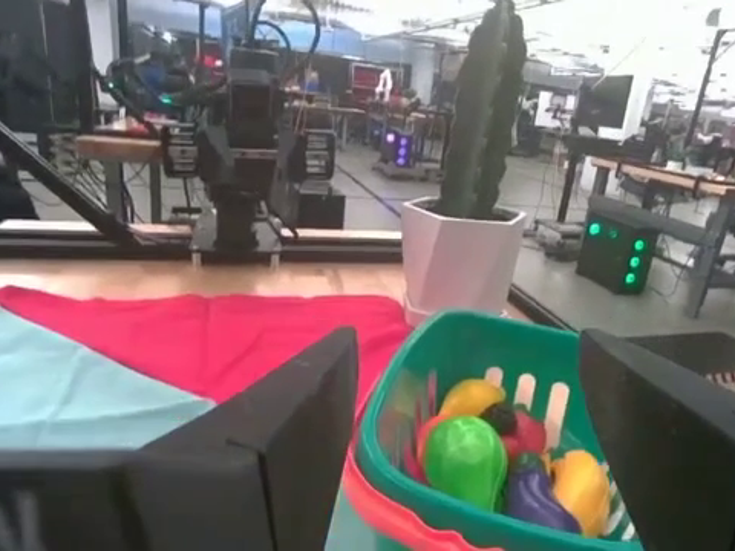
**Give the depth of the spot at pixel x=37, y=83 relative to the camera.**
About 215.1cm

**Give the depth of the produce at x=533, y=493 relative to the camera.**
About 27.1cm

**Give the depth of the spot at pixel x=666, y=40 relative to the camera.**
About 379.4cm

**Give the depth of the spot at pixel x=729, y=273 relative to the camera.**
About 330.6cm

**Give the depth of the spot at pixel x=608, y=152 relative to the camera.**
About 380.6cm

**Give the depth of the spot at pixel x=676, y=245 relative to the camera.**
About 350.6cm

